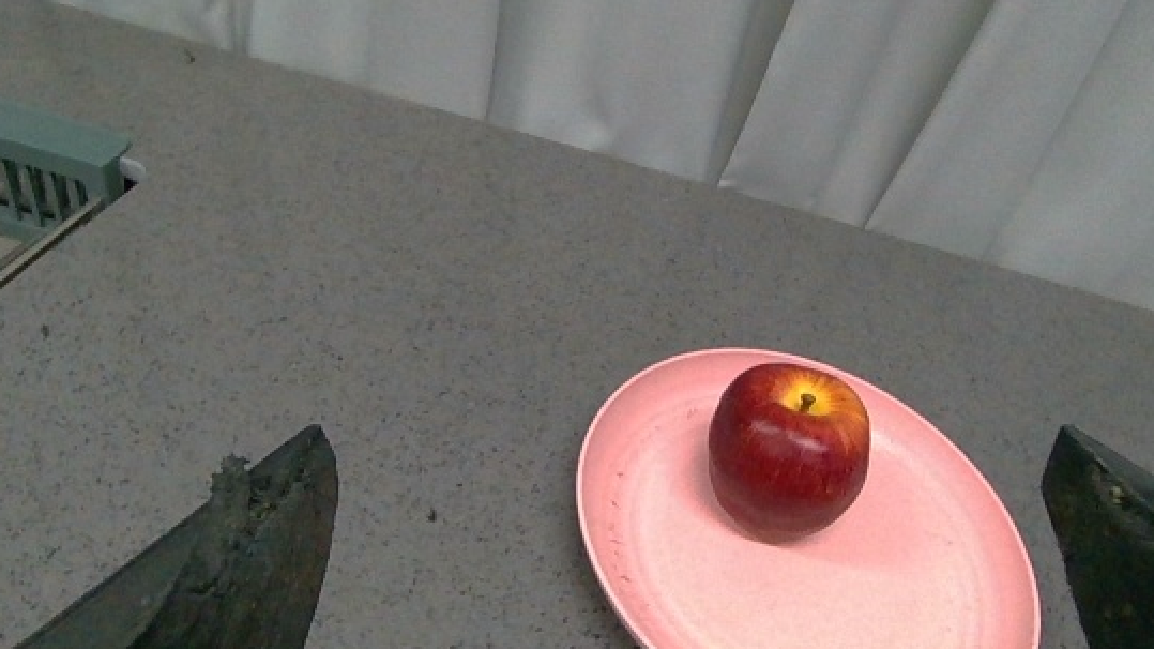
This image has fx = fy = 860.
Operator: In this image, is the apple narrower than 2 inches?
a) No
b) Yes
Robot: a
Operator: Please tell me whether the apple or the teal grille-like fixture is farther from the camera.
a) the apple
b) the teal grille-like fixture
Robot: b
